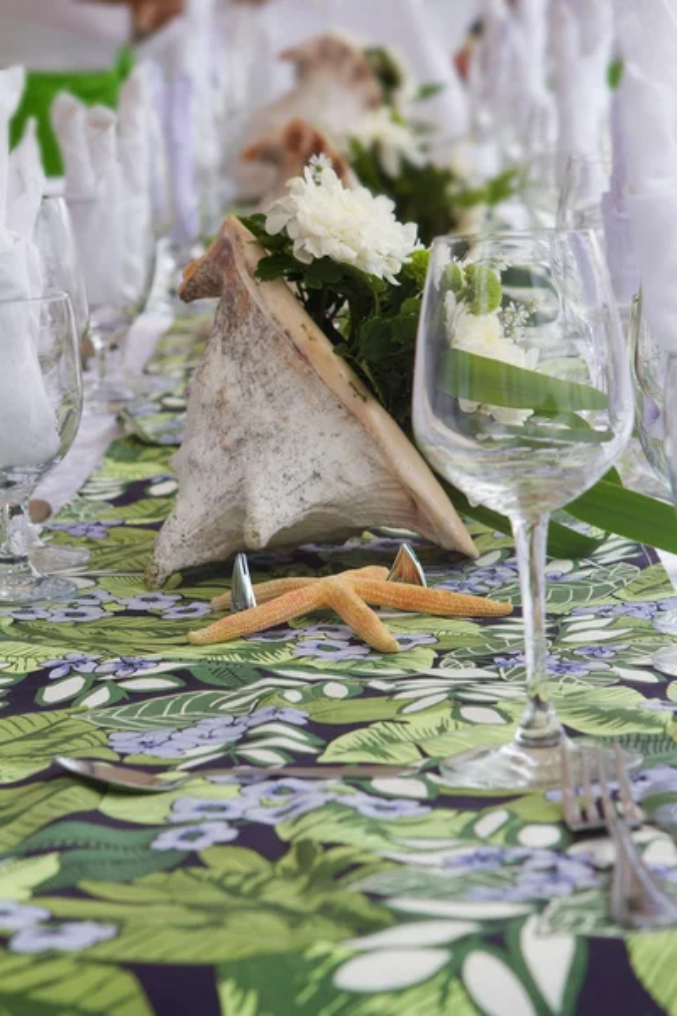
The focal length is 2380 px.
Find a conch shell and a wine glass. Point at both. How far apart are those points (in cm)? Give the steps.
Conch shell: pixel (283, 432), depth ≈ 112.9 cm
Wine glass: pixel (520, 424), depth ≈ 85.6 cm
Offset in the image plane ≈ 9.2 cm
Depth offset = 112.9 - 85.6 = 27.3 cm
Straight-line distance = sqrt(offset in the image plane^2 + depth offset^2) = sqrt(9.2^2 + 27.3^2) = 28.8 cm
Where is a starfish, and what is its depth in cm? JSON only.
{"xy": [344, 601], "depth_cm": 102.9}
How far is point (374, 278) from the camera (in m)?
1.129
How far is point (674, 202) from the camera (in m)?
1.004
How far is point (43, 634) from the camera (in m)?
1.060
